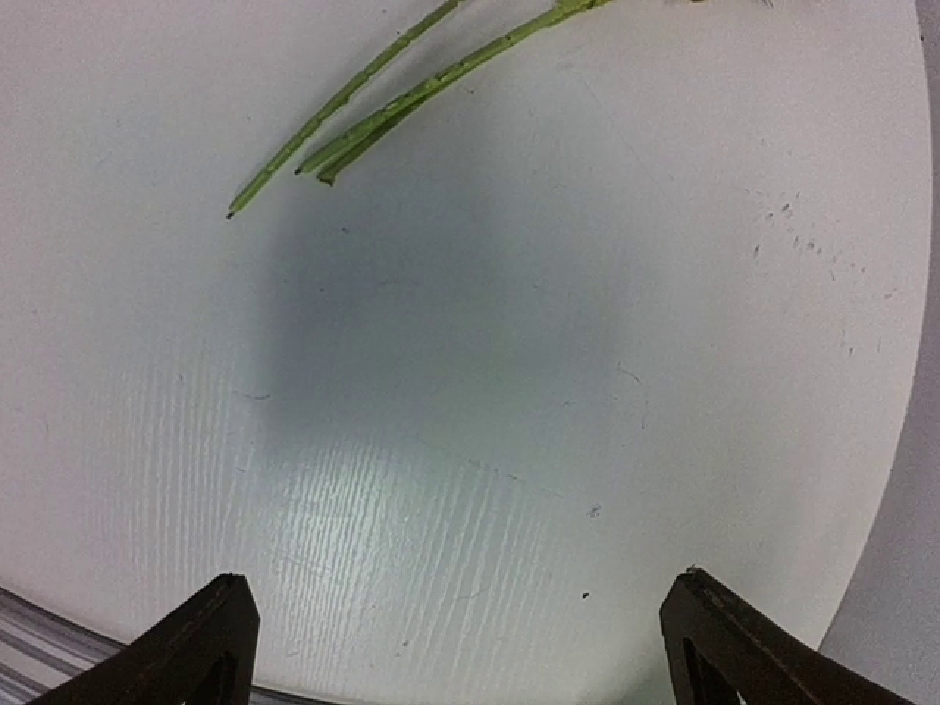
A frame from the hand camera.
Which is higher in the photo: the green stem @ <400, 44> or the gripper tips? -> the green stem @ <400, 44>
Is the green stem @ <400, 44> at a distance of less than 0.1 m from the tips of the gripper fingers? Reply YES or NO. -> NO
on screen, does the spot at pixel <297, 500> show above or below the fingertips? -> above
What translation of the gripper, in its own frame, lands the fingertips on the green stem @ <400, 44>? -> left: 0.027 m, then up: 0.121 m, then forward: 0.162 m
